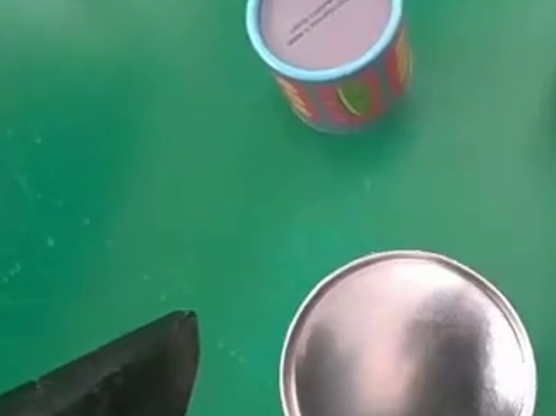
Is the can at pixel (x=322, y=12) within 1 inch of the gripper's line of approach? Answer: no
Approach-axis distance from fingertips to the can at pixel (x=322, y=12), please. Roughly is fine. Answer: ~6 inches
